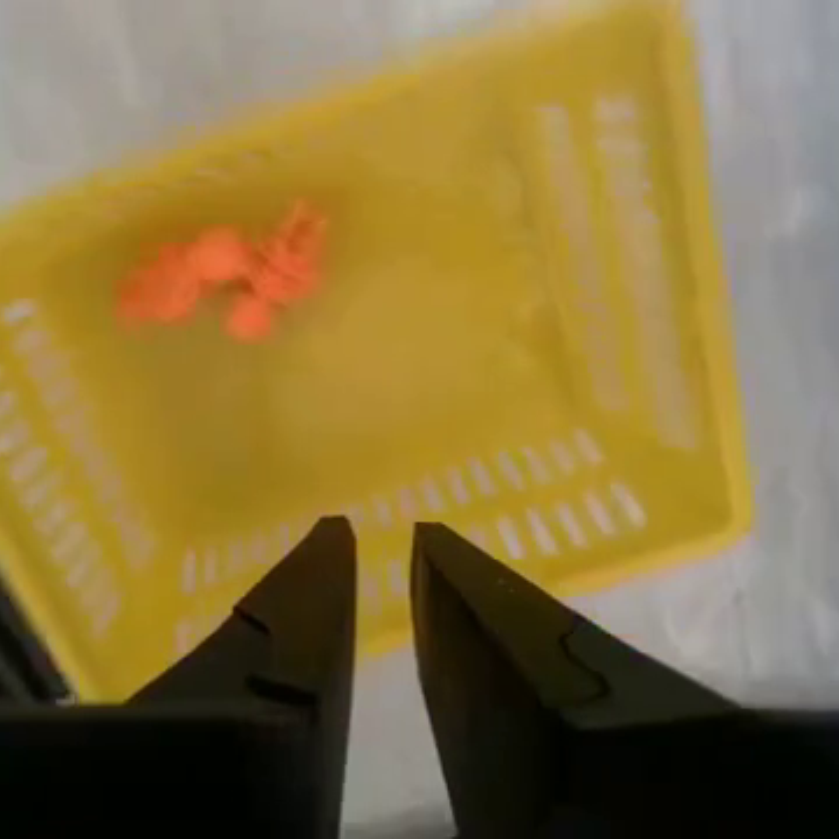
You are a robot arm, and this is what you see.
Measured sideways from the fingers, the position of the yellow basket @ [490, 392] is 1.2 inches right.
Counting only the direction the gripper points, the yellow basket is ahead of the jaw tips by 3.3 inches.
